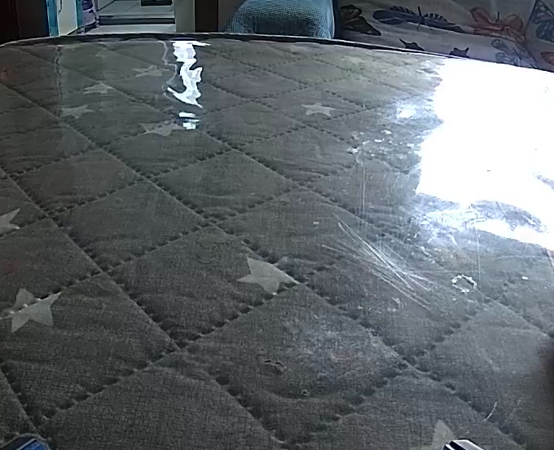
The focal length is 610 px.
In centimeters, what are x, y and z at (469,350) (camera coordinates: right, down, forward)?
(6.5, 4.1, 19.4)

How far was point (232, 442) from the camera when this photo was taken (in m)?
0.16

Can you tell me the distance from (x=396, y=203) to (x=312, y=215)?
4.3cm

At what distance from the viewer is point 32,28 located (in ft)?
7.33

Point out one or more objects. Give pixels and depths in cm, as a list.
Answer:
- table (159,213): 26.1 cm
- sofa (510,2): 162.5 cm

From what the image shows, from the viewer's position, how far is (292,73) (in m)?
0.45

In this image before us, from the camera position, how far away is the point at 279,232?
0.828 feet

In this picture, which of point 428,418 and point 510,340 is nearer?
point 428,418

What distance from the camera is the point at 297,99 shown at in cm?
39.5

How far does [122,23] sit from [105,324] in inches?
150.56

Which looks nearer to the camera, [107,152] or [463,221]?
[463,221]

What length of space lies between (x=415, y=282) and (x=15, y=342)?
146 mm

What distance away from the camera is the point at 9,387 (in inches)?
6.69

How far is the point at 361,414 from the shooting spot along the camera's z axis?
0.17 meters

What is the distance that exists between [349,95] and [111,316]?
0.26 metres

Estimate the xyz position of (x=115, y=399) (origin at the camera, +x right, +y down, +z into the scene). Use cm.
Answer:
(-4.8, 5.1, 16.9)

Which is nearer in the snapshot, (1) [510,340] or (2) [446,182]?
(1) [510,340]

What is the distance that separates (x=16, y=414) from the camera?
160 mm
